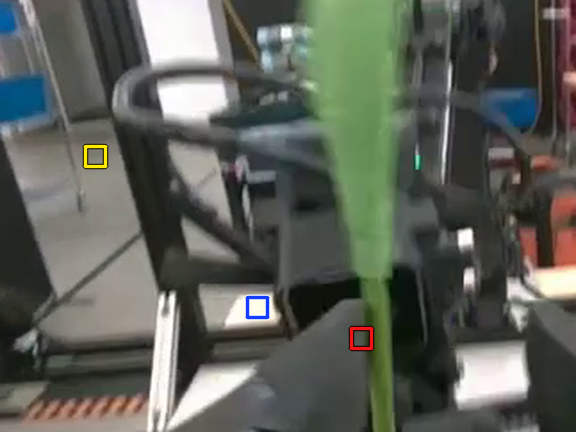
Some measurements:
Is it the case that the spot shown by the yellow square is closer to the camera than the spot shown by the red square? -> No
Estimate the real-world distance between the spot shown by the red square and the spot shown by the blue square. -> 30.5 in
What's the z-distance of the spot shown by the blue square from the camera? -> 33.6 in
